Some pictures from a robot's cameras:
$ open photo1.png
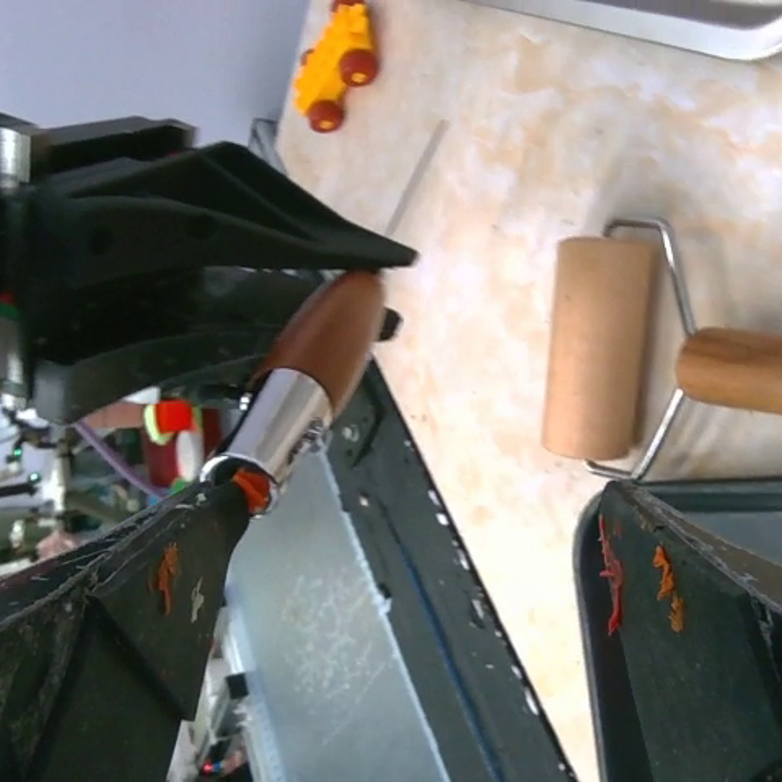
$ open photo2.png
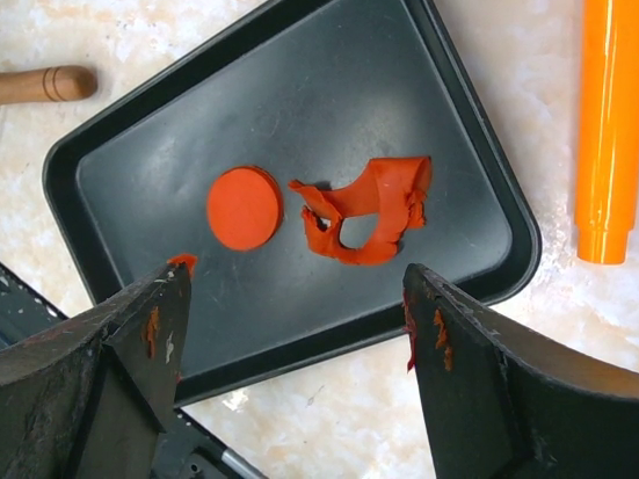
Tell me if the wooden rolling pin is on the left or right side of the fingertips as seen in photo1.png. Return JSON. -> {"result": "right"}
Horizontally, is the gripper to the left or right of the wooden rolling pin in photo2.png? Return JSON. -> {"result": "right"}
